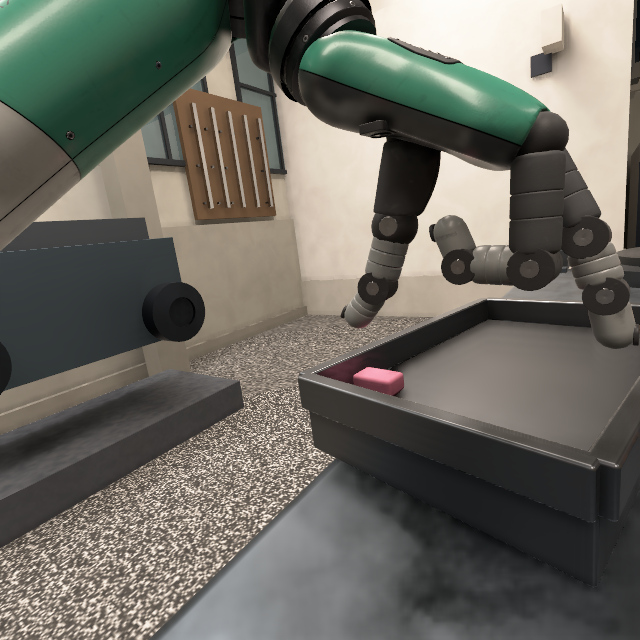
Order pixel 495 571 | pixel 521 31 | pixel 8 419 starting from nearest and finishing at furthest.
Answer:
pixel 495 571, pixel 8 419, pixel 521 31

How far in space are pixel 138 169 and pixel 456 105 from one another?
3.273 m

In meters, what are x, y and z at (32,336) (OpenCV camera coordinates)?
(-1.228, 0.070, 1.650)

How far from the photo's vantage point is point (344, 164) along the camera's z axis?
14.282 feet

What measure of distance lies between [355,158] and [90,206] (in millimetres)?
2665

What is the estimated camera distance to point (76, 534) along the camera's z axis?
149.6 centimetres

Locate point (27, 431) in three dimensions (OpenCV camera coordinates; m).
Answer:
(-1.571, 0.599, 2.075)

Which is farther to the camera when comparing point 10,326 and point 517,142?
point 10,326

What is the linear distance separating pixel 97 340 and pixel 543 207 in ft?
6.757

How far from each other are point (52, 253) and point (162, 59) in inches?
73.50

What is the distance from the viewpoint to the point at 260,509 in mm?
1504

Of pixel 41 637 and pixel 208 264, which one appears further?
pixel 208 264

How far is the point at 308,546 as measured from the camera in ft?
0.659

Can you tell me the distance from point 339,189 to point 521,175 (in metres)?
4.520

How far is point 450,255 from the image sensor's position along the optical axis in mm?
216

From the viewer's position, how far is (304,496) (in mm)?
240

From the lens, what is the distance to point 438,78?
0.603 feet

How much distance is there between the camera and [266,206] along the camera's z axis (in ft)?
14.781

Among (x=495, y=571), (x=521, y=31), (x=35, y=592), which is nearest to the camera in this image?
(x=495, y=571)

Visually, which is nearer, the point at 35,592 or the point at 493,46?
the point at 35,592

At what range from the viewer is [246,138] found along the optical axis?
163.96 inches

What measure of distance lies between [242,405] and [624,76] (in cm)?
365.2

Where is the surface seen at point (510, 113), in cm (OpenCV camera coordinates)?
(8.6, -9.3, 17.4)
